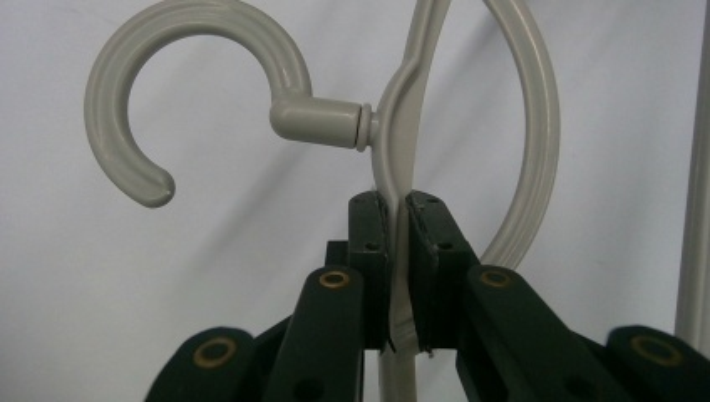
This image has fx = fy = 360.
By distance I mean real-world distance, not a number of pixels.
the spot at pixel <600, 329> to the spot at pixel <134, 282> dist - 23 centimeters
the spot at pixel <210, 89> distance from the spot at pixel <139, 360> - 15 centimeters
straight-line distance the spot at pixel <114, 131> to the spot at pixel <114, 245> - 13 centimeters
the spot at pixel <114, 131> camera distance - 9 centimeters
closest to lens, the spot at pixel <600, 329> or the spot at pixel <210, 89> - the spot at pixel <600, 329>
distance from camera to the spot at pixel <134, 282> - 19 centimeters
